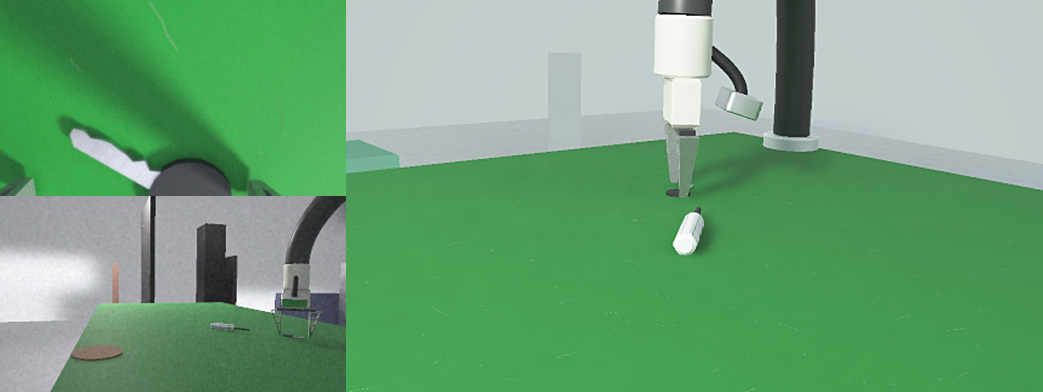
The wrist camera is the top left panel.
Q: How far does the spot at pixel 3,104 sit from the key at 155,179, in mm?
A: 53 millimetres
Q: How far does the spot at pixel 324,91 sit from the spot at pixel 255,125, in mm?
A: 23 millimetres
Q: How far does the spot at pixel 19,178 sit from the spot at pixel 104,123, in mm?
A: 35 millimetres
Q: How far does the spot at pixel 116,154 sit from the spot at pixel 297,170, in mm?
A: 59 millimetres
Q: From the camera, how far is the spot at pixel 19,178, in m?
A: 0.103 metres
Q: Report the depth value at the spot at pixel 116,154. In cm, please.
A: 9.8 centimetres
